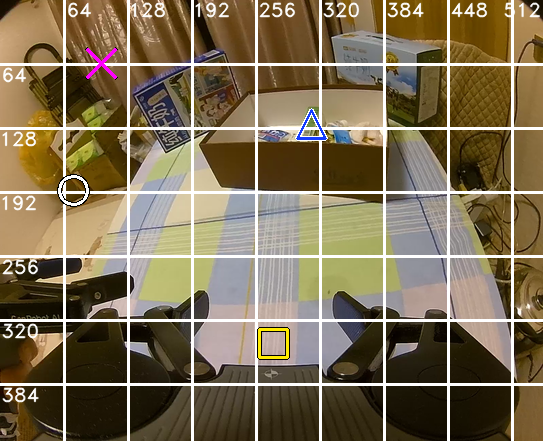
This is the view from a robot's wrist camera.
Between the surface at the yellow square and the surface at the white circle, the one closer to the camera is the surface at the yellow square.
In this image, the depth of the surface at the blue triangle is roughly 0.486 m.
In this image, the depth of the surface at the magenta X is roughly 1.243 m.
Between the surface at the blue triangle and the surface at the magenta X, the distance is 1.870 m.
